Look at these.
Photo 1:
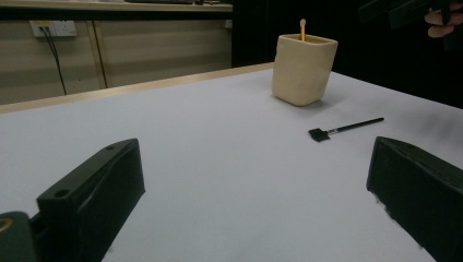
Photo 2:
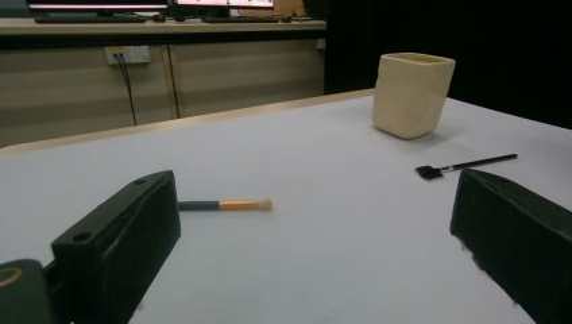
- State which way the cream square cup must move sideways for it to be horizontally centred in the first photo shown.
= left
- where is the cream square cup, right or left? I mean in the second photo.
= right
